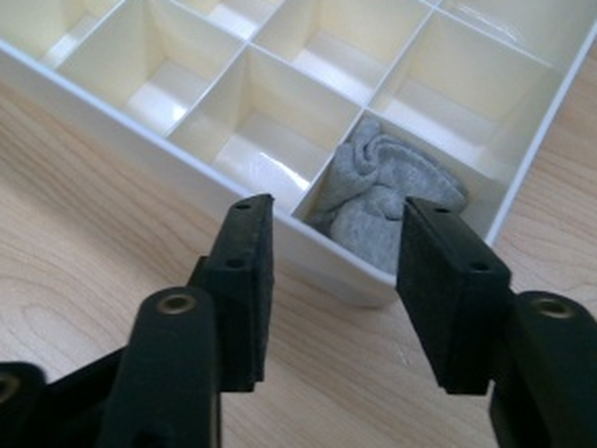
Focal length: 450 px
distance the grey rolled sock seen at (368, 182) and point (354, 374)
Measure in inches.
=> Somewhere around 3.3 inches.
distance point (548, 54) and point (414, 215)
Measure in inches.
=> Somewhere around 8.1 inches.
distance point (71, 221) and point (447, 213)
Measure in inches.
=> Somewhere around 7.2 inches.
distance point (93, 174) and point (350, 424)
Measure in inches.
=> Somewhere around 6.5 inches.
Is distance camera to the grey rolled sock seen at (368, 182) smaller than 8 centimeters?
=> No.
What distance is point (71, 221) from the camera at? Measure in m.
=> Close to 0.212 meters.
